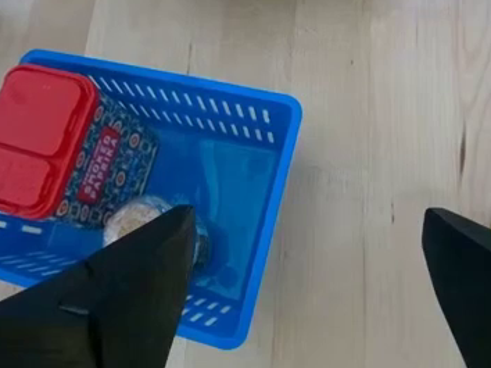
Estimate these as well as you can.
The distance from the fingertips to the red-lidded box seen at x=60, y=159 is 5.0 in.
To line the gripper up with the blue basket seen at x=224, y=124, it needs to move 1.3 in left.
To be level with the blue basket seen at x=224, y=124, the gripper must still advance 5.5 in.
